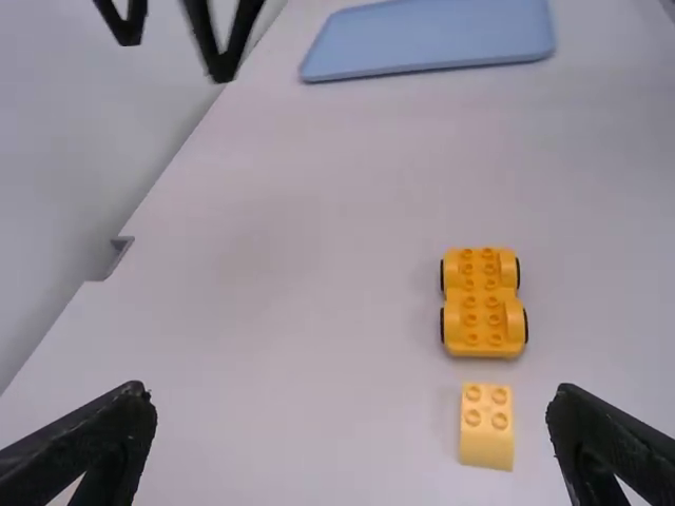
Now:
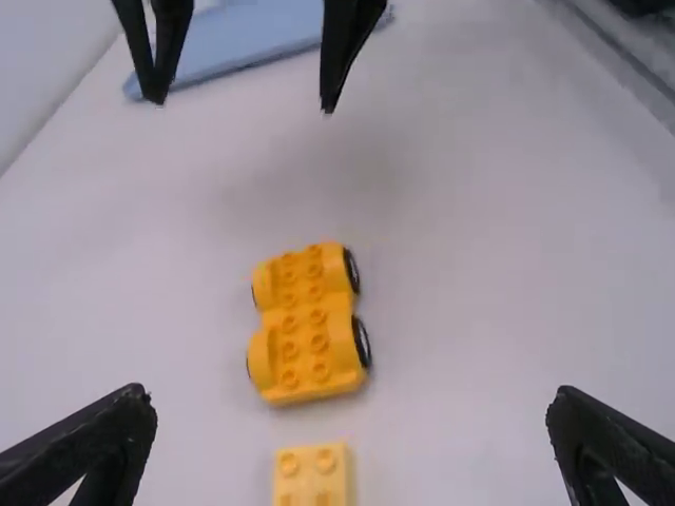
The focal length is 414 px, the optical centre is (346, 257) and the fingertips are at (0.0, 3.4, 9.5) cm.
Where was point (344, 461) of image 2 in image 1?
[511, 398]
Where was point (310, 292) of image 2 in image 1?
[488, 283]
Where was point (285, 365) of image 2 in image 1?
[468, 329]
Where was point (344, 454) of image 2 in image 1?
[511, 395]
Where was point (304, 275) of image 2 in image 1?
[482, 269]
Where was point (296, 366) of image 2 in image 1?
[476, 331]
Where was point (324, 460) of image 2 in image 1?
[500, 395]
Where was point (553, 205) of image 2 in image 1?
out of view
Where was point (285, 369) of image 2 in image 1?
[469, 331]
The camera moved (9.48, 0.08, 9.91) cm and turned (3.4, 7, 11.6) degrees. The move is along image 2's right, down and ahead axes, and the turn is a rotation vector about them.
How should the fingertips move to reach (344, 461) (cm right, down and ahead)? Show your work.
Match in image 1: (511, 398)
Lens distortion: small
Corrected for the turn = (511, 398) rotated by (-3.4, -7, -11.6) degrees = (484, 388)
Shift in x = 484 − 344 = 140 px
Pixels from centre = 484 − 346 = 138 px
Depth = (focal length × move right − pixels from centre × move ahead) / shift = (414 × 9.48 − 138 × 9.91) / 140 = (3924.72 − 1367.58) / 140 = 2557.14 / 140 = 18.3 cm
Right of the camera = (x − centre x) × depth / focal length = (344 − 346) × 18.3 / 414 = -0.1 cm
Down from the camera = (y − centre y) × depth / focal length = (461 − 257) × 18.3 / 414 = 9.0 cm
From the fingertips = (right, down, depth) − fingertips = (-0.1, 9.0, 18.3) − (0.0, 3.4, 9.5) = (-0.1, 5.6, 8.8) cm
Between the fingers? no
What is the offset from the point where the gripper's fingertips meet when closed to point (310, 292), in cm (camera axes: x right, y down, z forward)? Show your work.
Match in image 1: (488, 283)
Lens distortion: small
Corrected for the turn = (488, 283) rotated by (-3.4, -7, -11.6) degrees = (439, 283)
Shift in x = 439 − 310 = 129 px
Pixels from centre = 439 − 346 = 93 px
Depth = (focal length × move right − pixels from centre × move ahead) / shift = (414 × 9.48 − 93 × 9.91) / 129 = (3924.72 − 921.63) / 129 = 3003.09 / 129 = 23.3 cm
Right of the camera = (x − centre x) × depth / focal length = (310 − 346) × 23.3 / 414 = -2.0 cm
Down from the camera = (y − centre y) × depth / focal length = (292 − 257) × 23.3 / 414 = 2.0 cm
From the fingertips = (right, down, depth) − fingertips = (-2.0, 2.0, 23.3) − (0.0, 3.4, 9.5) = (-2.0, -1.4, 13.8) cm
Between the fingers? no
